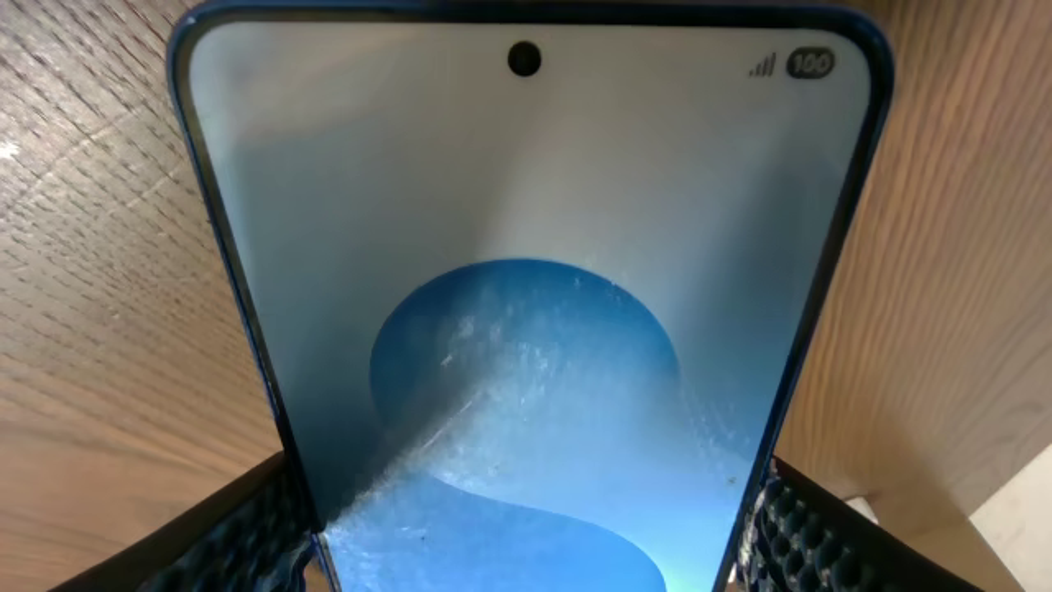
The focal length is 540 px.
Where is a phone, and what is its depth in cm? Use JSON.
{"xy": [531, 189], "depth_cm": 6.3}
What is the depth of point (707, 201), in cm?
6.3
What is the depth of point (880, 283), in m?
0.231
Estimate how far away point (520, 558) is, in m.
0.093
